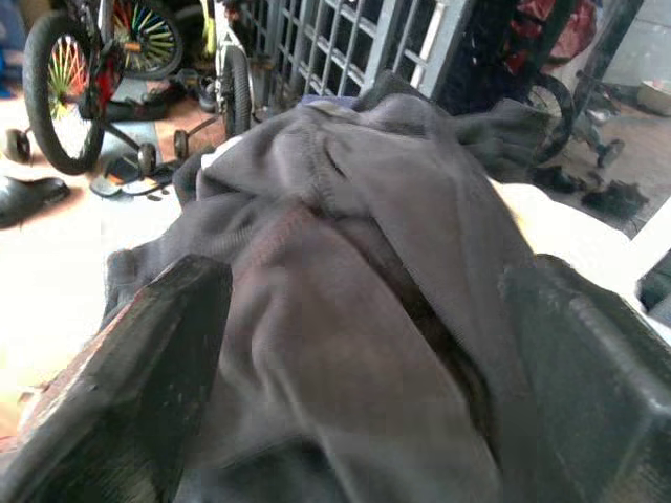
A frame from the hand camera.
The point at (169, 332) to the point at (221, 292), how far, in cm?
approx. 2.6 cm

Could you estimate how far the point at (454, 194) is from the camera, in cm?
approx. 17.3 cm

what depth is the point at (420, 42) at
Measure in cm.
approx. 86.6 cm

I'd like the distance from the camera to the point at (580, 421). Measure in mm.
approx. 72 mm

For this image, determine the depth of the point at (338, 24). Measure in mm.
approx. 977 mm

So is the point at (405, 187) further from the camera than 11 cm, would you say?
yes

